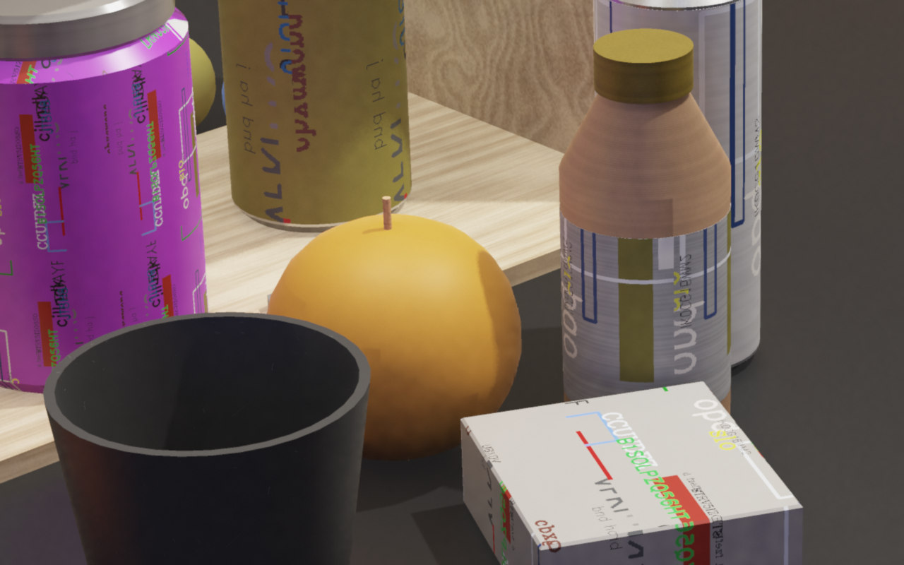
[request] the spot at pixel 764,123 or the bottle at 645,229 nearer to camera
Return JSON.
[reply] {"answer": "bottle at 645,229"}
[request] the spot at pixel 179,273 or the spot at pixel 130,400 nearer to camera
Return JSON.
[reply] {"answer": "spot at pixel 130,400"}
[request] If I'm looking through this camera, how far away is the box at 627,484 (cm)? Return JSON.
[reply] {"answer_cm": 89.1}
